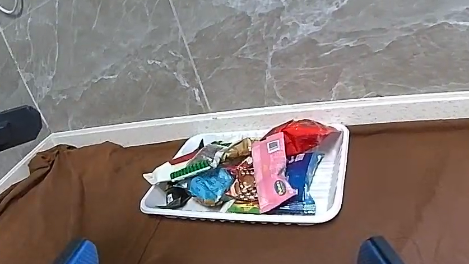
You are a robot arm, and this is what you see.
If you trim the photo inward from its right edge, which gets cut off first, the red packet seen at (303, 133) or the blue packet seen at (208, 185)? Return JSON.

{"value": "the red packet"}

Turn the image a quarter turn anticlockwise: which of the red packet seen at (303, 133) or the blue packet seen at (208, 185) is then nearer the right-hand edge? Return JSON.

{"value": "the blue packet"}

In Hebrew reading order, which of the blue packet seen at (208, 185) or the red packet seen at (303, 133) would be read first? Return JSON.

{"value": "the red packet"}

